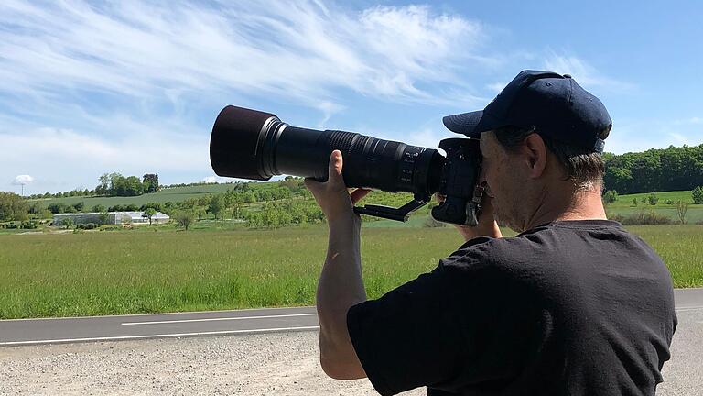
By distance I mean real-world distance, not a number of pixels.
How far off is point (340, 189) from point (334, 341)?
0.50 m

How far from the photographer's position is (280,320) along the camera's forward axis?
1092 cm

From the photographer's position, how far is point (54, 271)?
24.8 metres

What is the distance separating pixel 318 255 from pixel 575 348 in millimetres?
30688

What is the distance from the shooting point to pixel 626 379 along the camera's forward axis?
130 cm

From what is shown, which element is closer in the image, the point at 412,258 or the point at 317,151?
the point at 317,151

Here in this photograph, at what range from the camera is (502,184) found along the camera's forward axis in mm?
1511

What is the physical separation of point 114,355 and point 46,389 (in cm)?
172

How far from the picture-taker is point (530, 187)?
1456 millimetres

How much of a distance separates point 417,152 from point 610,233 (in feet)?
2.50

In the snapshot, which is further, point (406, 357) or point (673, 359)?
point (673, 359)

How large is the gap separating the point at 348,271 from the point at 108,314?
12.3m

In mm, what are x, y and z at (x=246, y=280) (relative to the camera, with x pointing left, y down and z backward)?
(2829, 2211, -16984)

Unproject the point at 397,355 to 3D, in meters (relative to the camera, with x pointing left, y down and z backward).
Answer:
(-0.10, 0.33, -1.31)

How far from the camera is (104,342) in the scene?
891 cm

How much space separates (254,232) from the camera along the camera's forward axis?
6925 cm

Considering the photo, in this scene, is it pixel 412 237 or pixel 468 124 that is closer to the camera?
pixel 468 124

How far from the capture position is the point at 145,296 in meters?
14.7

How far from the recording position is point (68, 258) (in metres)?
33.1

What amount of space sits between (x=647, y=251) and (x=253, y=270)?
21.2 m

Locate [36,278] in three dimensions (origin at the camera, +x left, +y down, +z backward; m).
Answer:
(10.77, 2.73, -21.48)

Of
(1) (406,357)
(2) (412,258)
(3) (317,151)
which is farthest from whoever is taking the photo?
(2) (412,258)

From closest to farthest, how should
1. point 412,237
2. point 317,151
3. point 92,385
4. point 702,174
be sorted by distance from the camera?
point 317,151 < point 92,385 < point 412,237 < point 702,174
